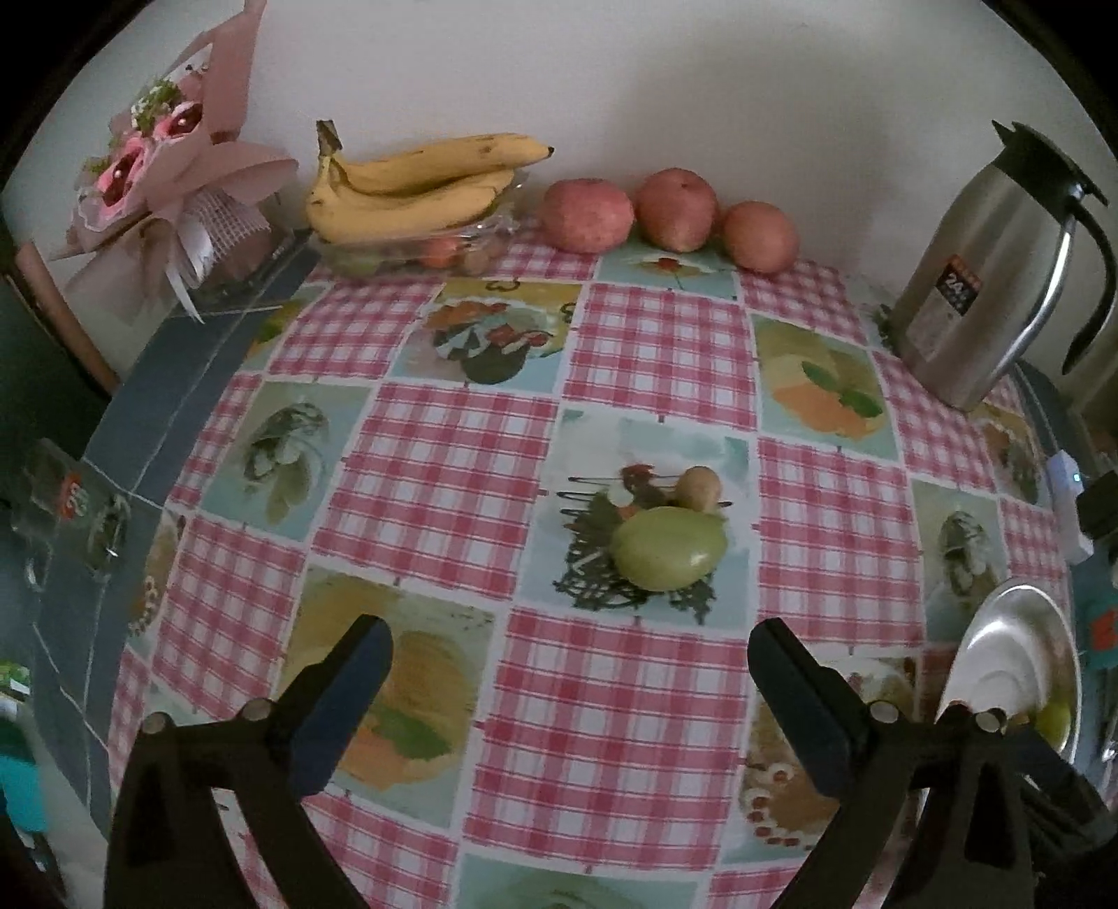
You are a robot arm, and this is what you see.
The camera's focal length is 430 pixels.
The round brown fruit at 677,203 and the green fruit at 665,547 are 29 cm apart.
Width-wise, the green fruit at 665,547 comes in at 4 cm.
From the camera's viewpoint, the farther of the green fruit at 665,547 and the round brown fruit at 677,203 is the round brown fruit.
